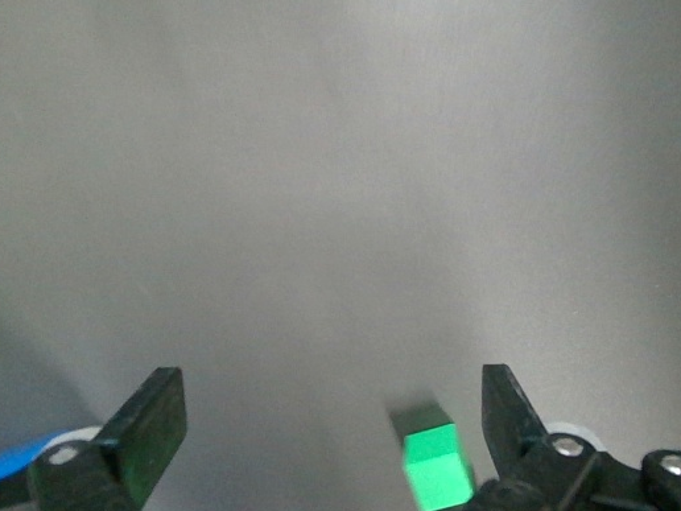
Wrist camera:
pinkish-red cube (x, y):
Not in frame
